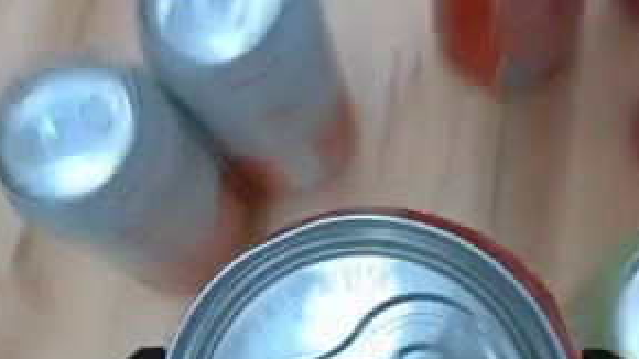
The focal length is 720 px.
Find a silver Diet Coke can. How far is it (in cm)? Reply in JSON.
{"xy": [113, 179], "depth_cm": 24.4}
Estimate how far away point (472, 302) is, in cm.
9.5
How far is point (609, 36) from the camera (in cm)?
33.8
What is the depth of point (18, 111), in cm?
24.0
